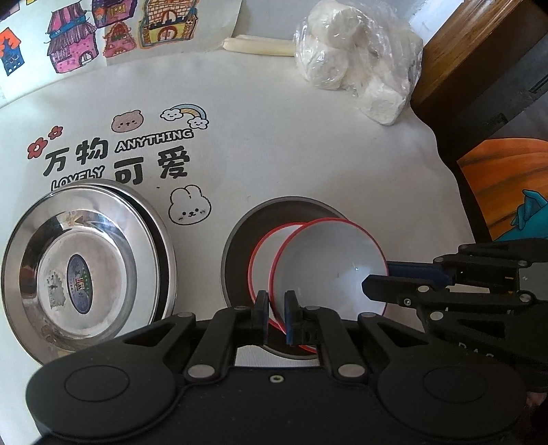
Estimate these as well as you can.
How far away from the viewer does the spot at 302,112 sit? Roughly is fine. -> ~0.31 m
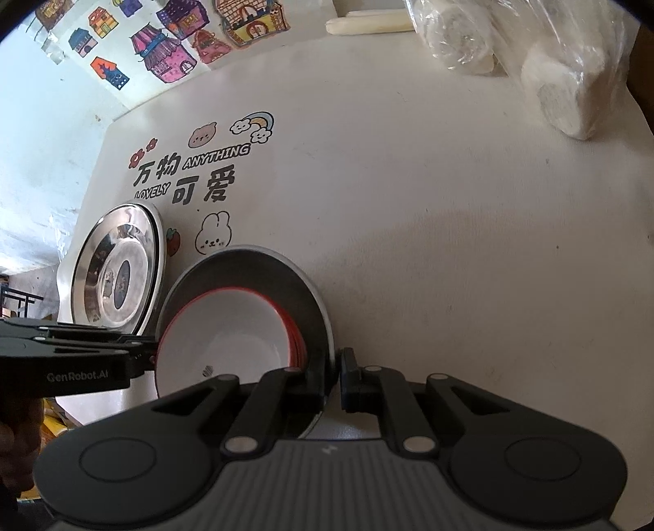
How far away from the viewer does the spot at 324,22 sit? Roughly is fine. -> ~0.25 m
